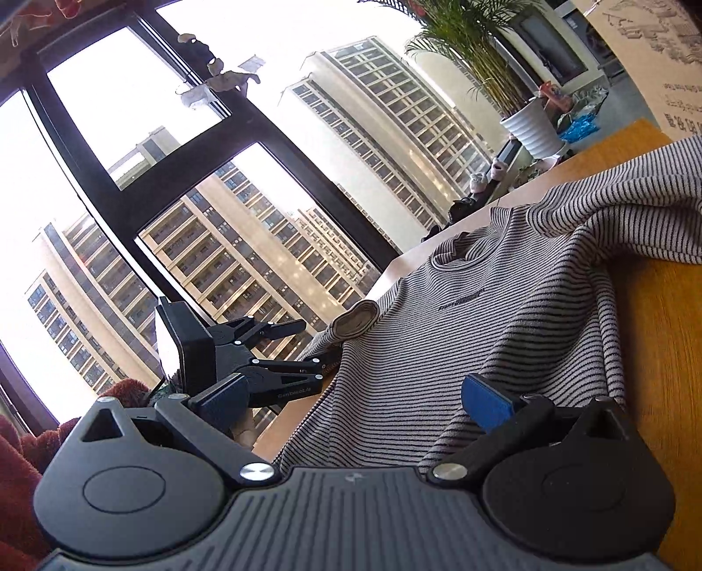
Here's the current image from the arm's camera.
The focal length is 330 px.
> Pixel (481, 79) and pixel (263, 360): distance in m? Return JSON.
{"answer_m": 2.16}
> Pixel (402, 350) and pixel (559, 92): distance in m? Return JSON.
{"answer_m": 3.64}
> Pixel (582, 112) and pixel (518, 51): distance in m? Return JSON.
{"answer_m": 1.36}
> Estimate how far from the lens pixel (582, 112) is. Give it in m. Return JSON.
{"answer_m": 1.98}
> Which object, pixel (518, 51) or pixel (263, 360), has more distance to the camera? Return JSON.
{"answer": "pixel (518, 51)"}
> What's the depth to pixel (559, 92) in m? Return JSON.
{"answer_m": 2.37}
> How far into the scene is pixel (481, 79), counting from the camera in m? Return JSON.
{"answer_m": 1.64}
